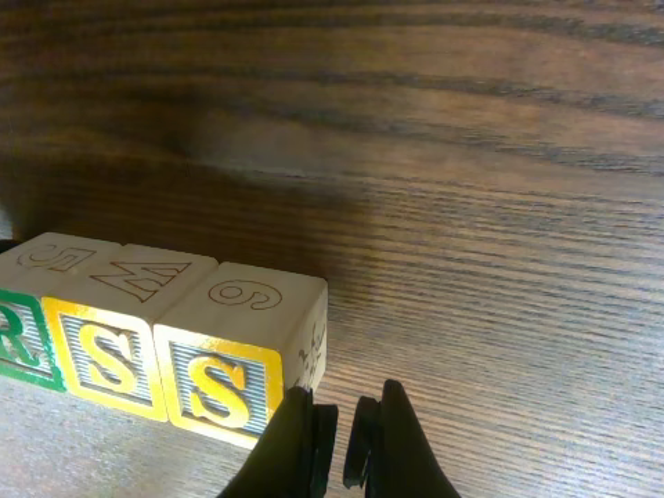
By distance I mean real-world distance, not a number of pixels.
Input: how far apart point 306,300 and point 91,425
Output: 127 millimeters.
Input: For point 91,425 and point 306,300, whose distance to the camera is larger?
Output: Point 91,425.
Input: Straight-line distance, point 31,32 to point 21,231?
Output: 62 millimeters.
